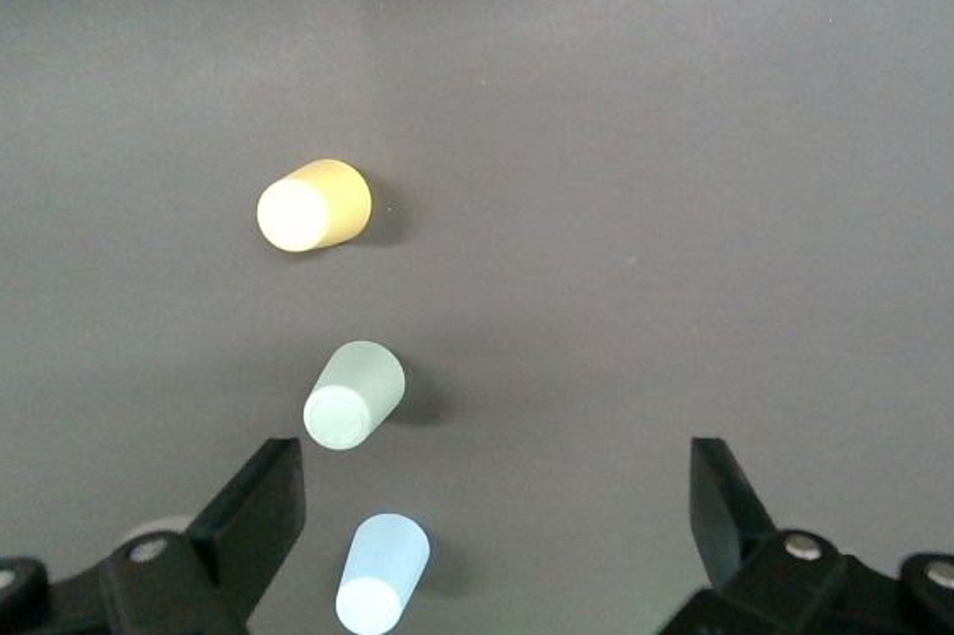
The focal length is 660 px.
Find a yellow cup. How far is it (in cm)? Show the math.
Pixel: (314, 209)
Edges: (295, 170), (333, 245)
Span in pixels = √((333 − 295)² + (245 − 170)²) = 84 px
Physical span ≈ 6.6 cm
Distance from the camera = focal length × physical span ÷ span in pixels = 660 × 6.6 ÷ 84 = 51.9 cm
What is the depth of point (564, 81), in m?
0.567
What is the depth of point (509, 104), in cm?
57.2
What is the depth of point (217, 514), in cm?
11.7
